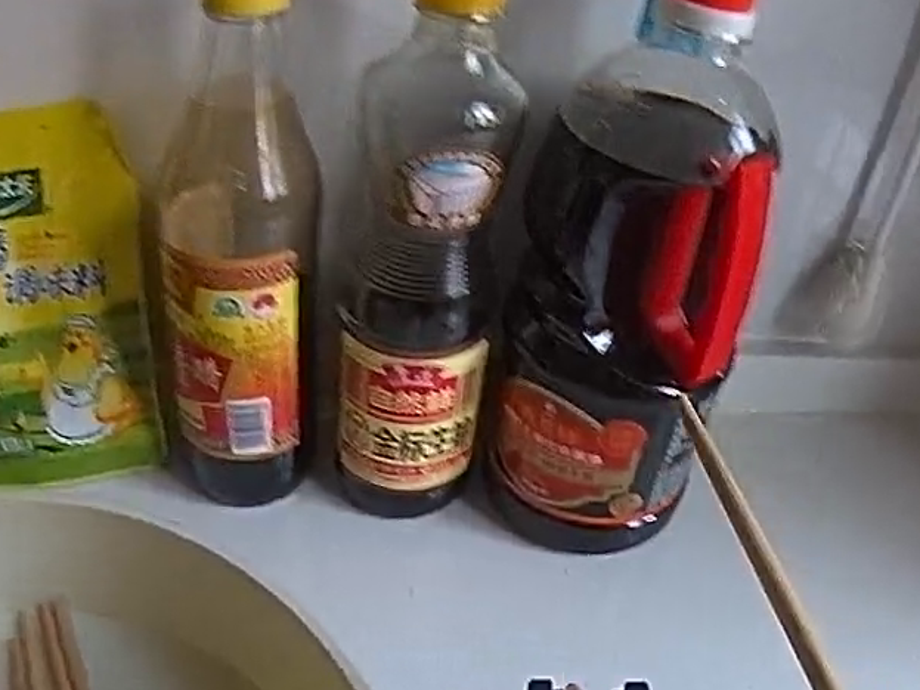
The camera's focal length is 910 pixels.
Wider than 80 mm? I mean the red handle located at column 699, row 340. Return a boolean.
False
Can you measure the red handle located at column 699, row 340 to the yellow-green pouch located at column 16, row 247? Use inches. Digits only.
11.7
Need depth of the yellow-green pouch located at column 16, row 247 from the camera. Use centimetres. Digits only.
33.3
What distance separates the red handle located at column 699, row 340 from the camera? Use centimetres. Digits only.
34.5
